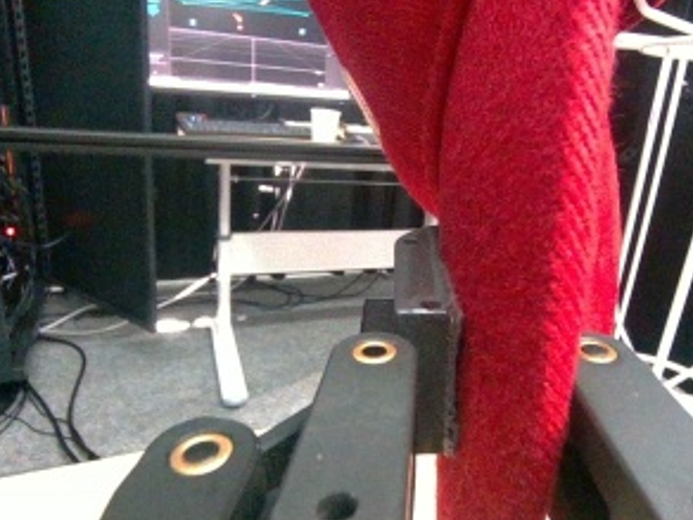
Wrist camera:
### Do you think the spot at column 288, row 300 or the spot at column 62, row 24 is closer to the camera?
the spot at column 62, row 24

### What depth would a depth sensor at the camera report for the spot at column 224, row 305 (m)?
~1.71 m

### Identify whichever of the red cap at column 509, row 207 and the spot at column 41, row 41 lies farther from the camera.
the spot at column 41, row 41

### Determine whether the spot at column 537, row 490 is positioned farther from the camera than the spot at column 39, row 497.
no

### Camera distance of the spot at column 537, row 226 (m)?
~0.07 m

